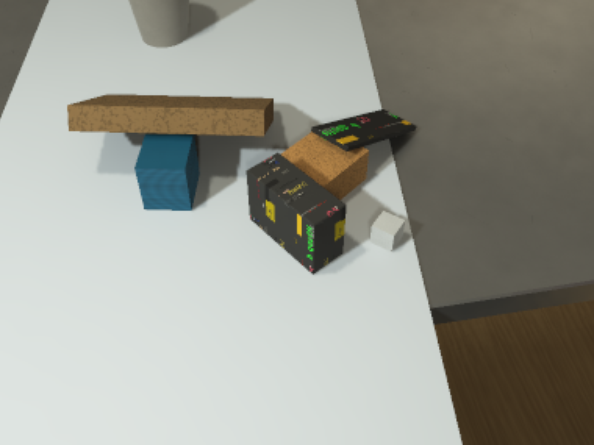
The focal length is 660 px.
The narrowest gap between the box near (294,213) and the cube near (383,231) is 26 mm.
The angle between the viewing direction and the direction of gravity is 42°.
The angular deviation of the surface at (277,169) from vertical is 90°.
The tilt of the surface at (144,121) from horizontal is 58°.
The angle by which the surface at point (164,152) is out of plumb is 90°.
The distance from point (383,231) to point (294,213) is 80 mm.
